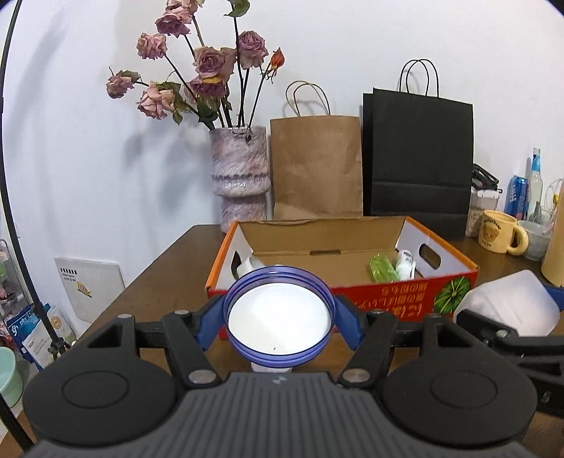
* **measured distance the spot at pixel (299, 107) to the spot at pixel (267, 205) (metres):** 0.258
* **distance from camera to the spot at pixel (267, 205) (metres):** 0.661
* **the spot at pixel (299, 107) rearward offset from the spot at pixel (185, 28) (metres):** 0.247
* **the spot at pixel (185, 28) to the spot at pixel (93, 193) dist (metres):** 0.641
* **the spot at pixel (213, 206) depth from viewpoint (metres):** 0.695
